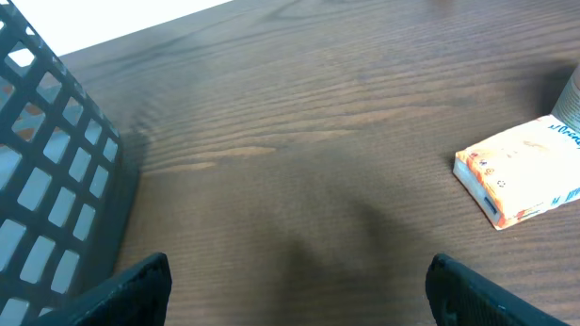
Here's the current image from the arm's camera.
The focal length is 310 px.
Which is the far one, point (246, 16) or point (243, 219)?
Point (246, 16).

Point (203, 200) is how far from the camera in inches? Round it. Write numbers in words.
Eleven inches.

Quick one: point (307, 197) nearer the lens than point (153, 268)? Return a boolean.
False

Point (384, 103) to point (307, 197), how far in inches? Round it. Write numbers in words.
Five inches.

How far is point (384, 103) from where the picture was taken in inches? Round it. Write numbers in words.
Eleven inches.

Where along the depth axis is point (401, 116), counting from the camera in inches? Round it. Write numbers in words.
Eleven inches.

